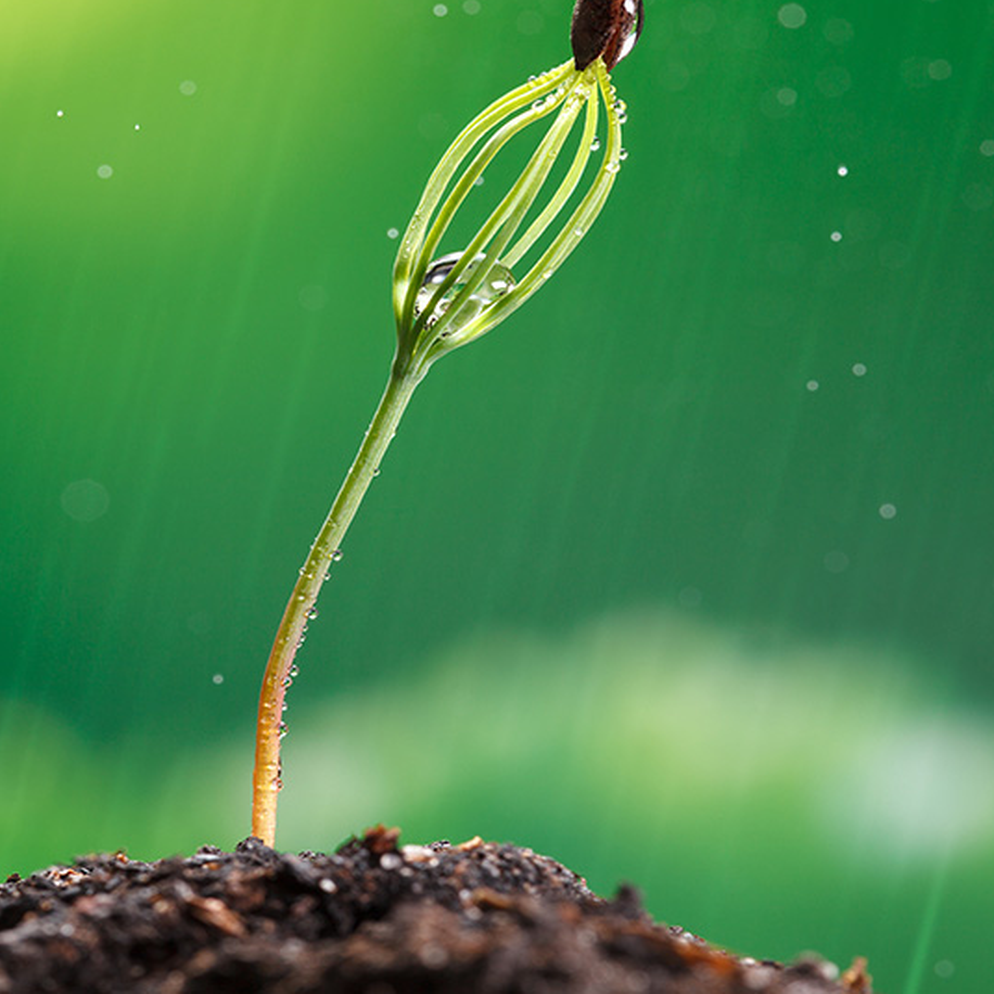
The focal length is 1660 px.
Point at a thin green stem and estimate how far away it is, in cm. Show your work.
Location: (310, 590)
Opposite edges: (254, 835), (399, 360)
Size in pixels = √((399 - 254)² + (835 - 360)²) = 497 px
Physical size ≈ 3.1 cm
Depth = focal length · physical size / size in pixels = 1660 · 3.1 / 497 = 10.4 cm
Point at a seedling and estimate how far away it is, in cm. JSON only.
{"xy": [470, 282], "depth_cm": 10.4}
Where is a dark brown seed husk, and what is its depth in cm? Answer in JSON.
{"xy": [605, 13], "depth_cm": 10.1}
